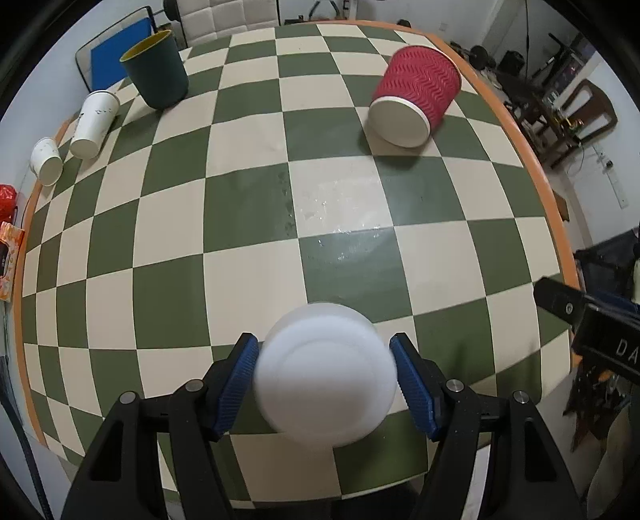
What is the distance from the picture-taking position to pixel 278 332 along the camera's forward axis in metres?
0.096

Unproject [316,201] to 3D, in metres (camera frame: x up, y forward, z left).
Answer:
(0.058, 0.198, 0.004)

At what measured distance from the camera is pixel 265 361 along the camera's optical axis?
0.090m

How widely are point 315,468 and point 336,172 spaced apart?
0.252 meters

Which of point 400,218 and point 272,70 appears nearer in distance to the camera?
point 400,218

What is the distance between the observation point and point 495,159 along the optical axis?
225 mm

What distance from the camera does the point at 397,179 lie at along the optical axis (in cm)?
20.7

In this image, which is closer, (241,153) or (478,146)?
(241,153)

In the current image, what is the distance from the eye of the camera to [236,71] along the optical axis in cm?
23.8

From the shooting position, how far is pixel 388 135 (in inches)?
8.01

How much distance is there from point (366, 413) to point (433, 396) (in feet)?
0.091

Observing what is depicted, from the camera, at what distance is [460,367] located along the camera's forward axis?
173 mm

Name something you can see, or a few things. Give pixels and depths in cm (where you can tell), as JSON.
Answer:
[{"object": "red ribbed cup", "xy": [414, 98], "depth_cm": 15.7}, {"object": "checkered table", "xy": [248, 208], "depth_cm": 19.4}, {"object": "dark green cup", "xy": [156, 70]}, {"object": "white cup", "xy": [326, 374], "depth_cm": 8.6}]

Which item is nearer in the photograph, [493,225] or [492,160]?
[493,225]

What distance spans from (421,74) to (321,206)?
0.531 ft

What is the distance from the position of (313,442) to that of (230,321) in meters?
0.119

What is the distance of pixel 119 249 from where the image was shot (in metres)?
0.180

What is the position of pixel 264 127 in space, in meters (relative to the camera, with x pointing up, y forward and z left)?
(0.146, 0.214, 0.058)
